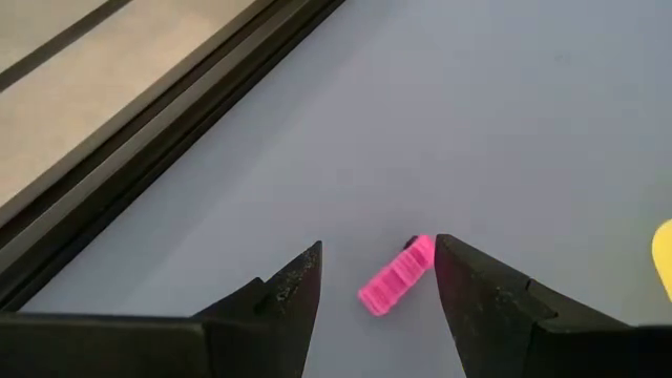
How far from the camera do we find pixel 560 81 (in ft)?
0.574

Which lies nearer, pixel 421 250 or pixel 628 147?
pixel 421 250

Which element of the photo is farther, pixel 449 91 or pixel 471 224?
pixel 449 91

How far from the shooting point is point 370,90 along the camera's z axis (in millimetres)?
166

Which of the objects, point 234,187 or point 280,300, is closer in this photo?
point 280,300

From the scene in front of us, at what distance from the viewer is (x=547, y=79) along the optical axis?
0.175m

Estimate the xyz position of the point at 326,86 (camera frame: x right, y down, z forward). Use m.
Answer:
(-0.006, -0.051, 0.166)

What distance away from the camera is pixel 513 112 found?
165mm

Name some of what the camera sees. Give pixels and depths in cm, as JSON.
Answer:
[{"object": "pink trinket", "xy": [396, 289], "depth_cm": 11.6}]

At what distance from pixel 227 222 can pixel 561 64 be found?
0.187 m

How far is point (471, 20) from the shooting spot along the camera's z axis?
18.9cm

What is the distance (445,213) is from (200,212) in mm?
101

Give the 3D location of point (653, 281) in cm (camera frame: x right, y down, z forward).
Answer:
(12.6, 3.6, 13.5)

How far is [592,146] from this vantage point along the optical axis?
16.0 cm

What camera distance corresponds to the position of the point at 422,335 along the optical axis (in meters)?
0.123

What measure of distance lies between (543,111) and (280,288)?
160 millimetres

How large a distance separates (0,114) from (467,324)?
8.09 inches

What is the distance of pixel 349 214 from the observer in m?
0.140
